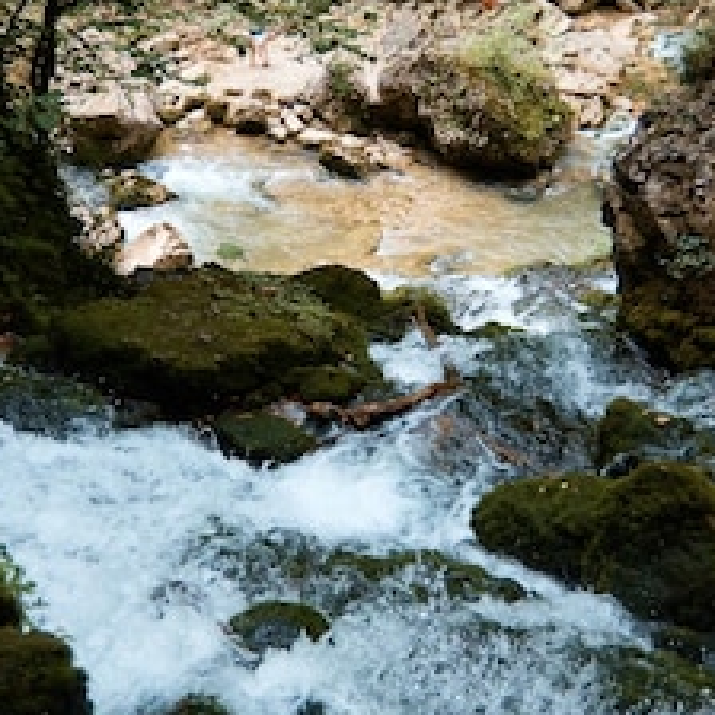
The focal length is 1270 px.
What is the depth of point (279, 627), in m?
4.766
